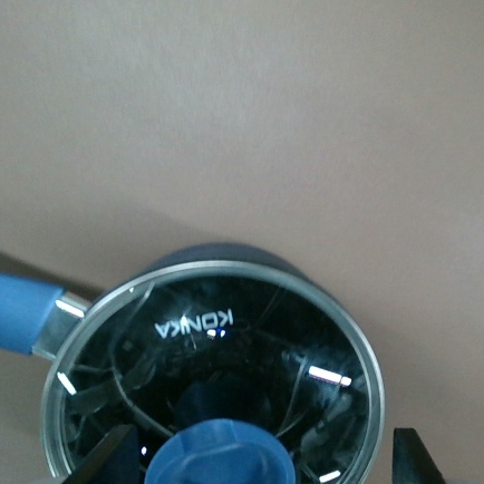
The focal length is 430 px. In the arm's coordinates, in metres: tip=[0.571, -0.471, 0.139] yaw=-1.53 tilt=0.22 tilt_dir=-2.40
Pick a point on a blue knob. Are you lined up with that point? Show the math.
Blue knob: pixel (221, 477)
Going straight down, the gripper lands at: (255, 352)
Error right in the image ≈ -0.019 m
Error up in the image ≈ -0.026 m
Image right, in the arm's axes = (cos(yaw), sin(yaw)) = (cos(-1.53), sin(-1.53)) = (0.041, -0.999)
Image up, in the arm's axes = (-sin(yaw), cos(yaw)) = (0.999, 0.041)
Move = error right × image right + error up × image up = -0.019 × (0.041, -0.999) + (-0.026) × (0.999, 0.041) = (-0.027, 0.018) m
Target = tip + move = (0.571, -0.471) + (-0.027, 0.018) = (0.544, -0.453) m
Length of the move = √((-0.027)² + 0.018²) = 0.032 m
Lined up (within 0.02 m)? 0.032 ≥ 0.02, so no
